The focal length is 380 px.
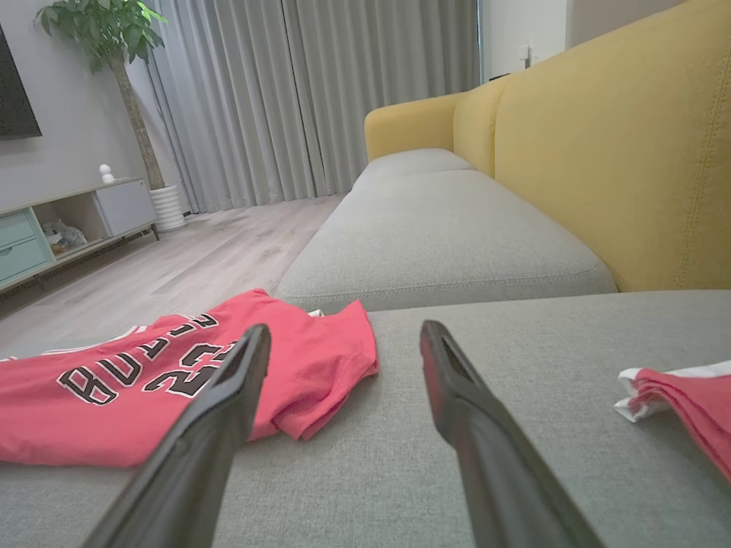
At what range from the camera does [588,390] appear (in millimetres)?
266

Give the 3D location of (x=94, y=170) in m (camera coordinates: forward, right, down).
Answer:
(2.720, -2.029, -0.779)

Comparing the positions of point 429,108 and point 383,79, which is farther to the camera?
point 383,79

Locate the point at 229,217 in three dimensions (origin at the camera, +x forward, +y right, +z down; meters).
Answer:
(3.315, -1.211, -0.503)

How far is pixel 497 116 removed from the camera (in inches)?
56.62

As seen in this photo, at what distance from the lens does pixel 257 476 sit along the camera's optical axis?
22.0cm

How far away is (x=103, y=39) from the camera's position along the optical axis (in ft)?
8.594

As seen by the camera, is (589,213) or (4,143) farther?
(4,143)

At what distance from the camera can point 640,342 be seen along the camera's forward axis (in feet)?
1.052

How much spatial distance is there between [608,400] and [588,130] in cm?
61.1

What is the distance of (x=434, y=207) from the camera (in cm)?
92.6

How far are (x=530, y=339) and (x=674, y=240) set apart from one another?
0.325 metres

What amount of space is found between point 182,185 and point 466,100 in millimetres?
2893

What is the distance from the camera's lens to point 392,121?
104.64 inches

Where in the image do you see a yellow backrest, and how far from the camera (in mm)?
(652, 153), 531 mm

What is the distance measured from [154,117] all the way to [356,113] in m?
1.886

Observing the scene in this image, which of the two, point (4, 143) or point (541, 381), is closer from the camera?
point (541, 381)

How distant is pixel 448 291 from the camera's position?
587mm
